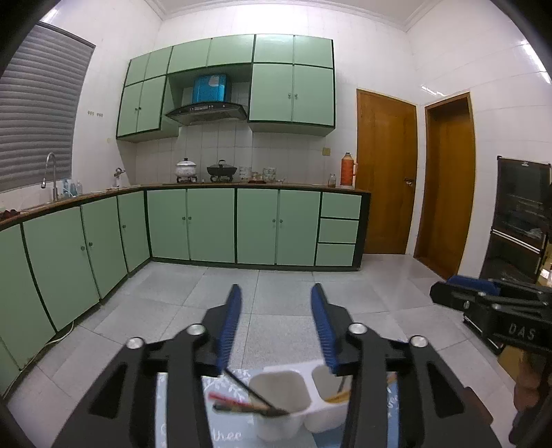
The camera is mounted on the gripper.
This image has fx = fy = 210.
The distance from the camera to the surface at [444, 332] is 99.8 cm.
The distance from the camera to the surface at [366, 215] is 181.8 cm.
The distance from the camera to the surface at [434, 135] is 191.6 cm.
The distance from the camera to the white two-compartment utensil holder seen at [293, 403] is 18.7 cm.
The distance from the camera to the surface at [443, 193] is 195.9 cm.
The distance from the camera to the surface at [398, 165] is 220.9 cm.
